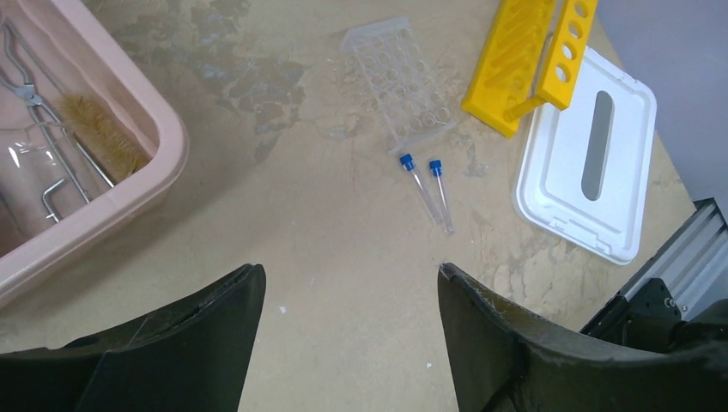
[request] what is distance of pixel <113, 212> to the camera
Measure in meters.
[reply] 0.181 meters
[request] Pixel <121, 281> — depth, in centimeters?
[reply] 30.0 centimeters
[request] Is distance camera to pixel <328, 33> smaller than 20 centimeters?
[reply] No
